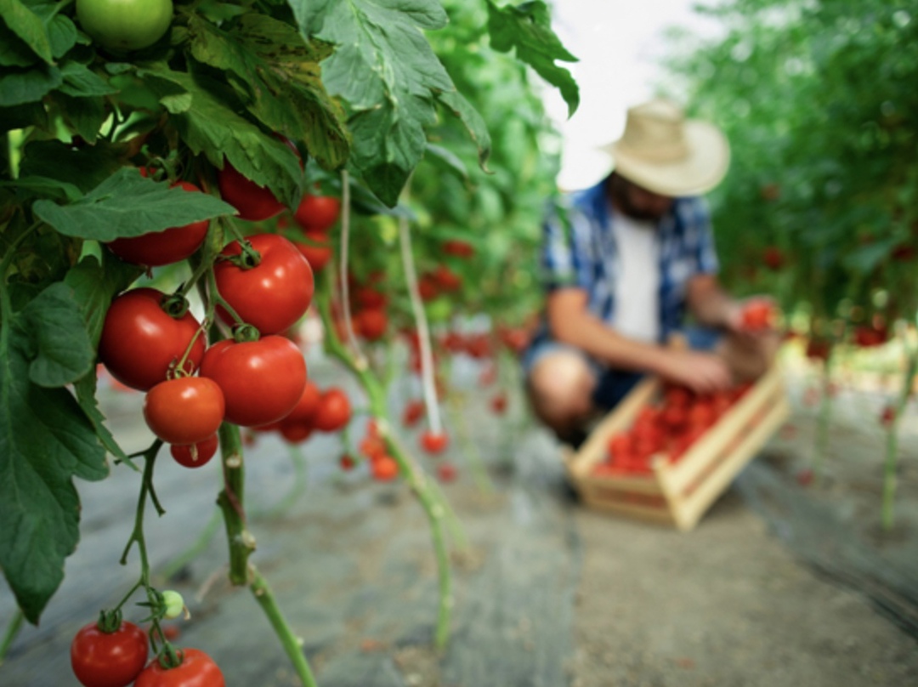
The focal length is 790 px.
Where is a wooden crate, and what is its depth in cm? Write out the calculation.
Position in the image: (692, 468)
Edge pixels: (580, 496), (790, 410)
Apparent span = √((790 - 580)² + (496 - 410)²) = 227 px
True span ≈ 45.1 cm
Distance from the camera = focal length × true span / apparent span = 790 × 45.1 / 227 = 157.0 cm
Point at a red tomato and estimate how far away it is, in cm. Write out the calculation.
Position in the image: (146, 339)
Edge pixels: (102, 330), (203, 351)
Apparent span = √((203 - 102)² + (351 - 330)²) = 103 px
True span ≈ 8.6 cm
Distance from the camera = focal length × true span / apparent span = 790 × 8.6 / 103 = 66.0 cm
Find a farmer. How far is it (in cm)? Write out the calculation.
Position in the image: (639, 279)
Edge pixels: (575, 445), (680, 111)
Apparent span = √((680 - 575)² + (445 - 111)²) = 350 px
True span ≈ 82.0 cm
Distance from the camera = focal length × true span / apparent span = 790 × 82.0 / 350 = 185.1 cm
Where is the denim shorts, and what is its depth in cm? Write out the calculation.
Position in the image: (605, 374)
Edge pixels: (523, 368), (713, 348)
Apparent span = √((713 - 523)² + (368 - 348)²) = 191 px
True span ≈ 47.8 cm
Distance from the camera = focal length × true span / apparent span = 790 × 47.8 / 191 = 197.7 cm
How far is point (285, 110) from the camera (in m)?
0.69
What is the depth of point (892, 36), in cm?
110.9
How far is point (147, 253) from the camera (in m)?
0.66
